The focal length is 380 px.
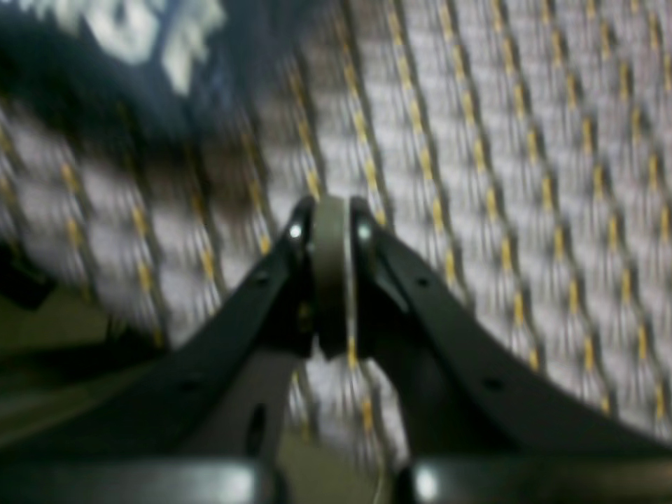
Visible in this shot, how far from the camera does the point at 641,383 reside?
172 millimetres

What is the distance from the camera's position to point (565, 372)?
171mm

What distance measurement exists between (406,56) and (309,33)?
5.0 centimetres

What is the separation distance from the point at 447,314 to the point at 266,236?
0.381 ft

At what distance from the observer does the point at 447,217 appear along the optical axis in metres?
0.180

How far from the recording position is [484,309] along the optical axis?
0.569 feet

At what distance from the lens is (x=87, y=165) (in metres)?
0.177

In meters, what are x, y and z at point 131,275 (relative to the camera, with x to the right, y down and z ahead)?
(-0.090, 0.010, 0.170)

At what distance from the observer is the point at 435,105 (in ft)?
0.628

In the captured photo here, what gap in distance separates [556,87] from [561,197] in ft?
0.199

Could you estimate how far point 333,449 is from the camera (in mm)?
162

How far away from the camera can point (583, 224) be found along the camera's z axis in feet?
0.599

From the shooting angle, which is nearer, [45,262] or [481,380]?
[481,380]

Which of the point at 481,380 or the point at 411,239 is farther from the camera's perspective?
the point at 411,239

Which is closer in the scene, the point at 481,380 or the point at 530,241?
the point at 481,380

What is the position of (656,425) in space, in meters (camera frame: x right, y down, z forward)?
(0.147, 0.080, 0.171)

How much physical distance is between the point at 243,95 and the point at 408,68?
84mm

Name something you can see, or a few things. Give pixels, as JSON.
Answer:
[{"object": "T-shirt", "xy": [106, 48]}]
